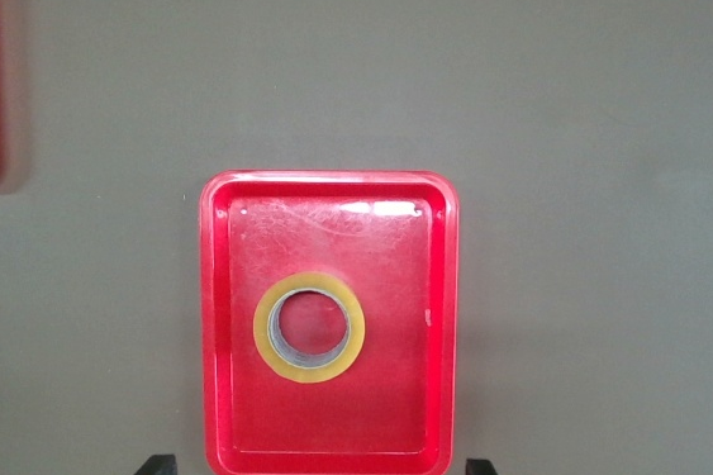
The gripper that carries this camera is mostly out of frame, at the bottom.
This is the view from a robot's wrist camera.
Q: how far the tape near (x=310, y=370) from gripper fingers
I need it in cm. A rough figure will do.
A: Something like 33 cm.
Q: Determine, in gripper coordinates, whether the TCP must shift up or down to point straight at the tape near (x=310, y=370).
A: The gripper should go down.
